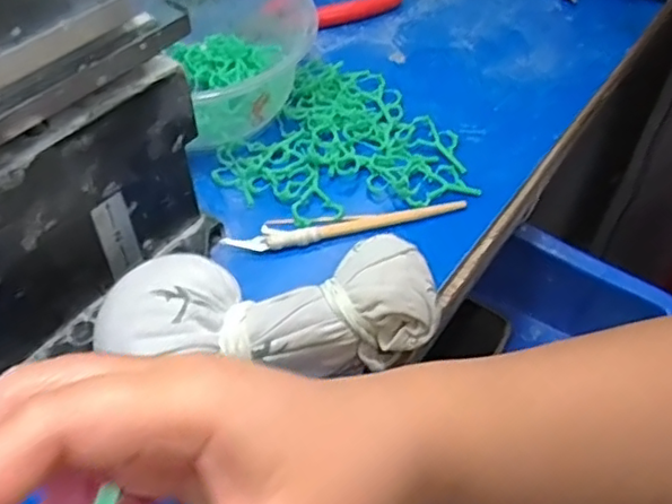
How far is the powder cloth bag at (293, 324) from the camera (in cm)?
28.0
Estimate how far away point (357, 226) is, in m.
0.339
